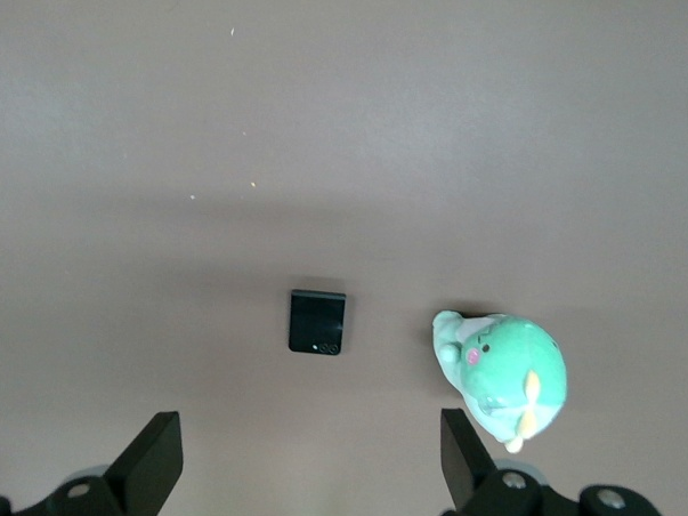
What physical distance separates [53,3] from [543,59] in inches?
23.08

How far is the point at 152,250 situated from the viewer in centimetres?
57.8

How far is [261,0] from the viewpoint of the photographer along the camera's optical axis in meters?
0.512

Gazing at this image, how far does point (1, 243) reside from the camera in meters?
0.582

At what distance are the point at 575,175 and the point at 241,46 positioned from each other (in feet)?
1.426

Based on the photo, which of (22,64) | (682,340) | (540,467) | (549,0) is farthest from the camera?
(540,467)

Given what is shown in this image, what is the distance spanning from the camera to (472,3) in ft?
1.658

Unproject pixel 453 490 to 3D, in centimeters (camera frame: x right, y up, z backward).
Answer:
(3.4, -7.2, -13.6)

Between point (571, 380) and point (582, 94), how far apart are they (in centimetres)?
36.9

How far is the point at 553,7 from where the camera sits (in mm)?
503

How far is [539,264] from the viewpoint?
56.6cm

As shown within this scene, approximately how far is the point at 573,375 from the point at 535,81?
383 mm

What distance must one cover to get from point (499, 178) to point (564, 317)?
204 millimetres

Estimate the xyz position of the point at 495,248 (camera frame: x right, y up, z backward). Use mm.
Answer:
(193, 12, -563)

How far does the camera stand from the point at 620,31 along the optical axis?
1.661ft

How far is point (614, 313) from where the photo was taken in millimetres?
575

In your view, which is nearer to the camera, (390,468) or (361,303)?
(361,303)

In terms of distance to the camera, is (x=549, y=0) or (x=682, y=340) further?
(x=682, y=340)

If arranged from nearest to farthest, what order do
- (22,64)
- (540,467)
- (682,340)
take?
(22,64) → (682,340) → (540,467)

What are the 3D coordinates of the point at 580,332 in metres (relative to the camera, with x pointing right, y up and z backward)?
(0.312, -0.099, -0.582)

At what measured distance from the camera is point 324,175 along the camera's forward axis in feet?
1.809

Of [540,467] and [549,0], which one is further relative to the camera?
[540,467]
